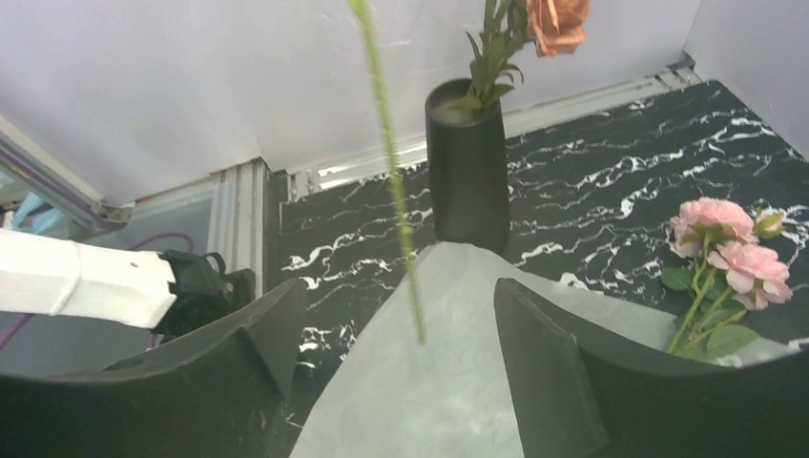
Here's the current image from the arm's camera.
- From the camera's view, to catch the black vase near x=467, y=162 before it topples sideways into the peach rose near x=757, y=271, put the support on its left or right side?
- right
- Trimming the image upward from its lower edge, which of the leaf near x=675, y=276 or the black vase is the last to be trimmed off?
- the black vase
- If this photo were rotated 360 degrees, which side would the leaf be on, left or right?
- right
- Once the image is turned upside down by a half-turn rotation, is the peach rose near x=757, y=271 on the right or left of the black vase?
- left
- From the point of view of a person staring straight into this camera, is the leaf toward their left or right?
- left
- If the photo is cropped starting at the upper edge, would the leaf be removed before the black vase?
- no
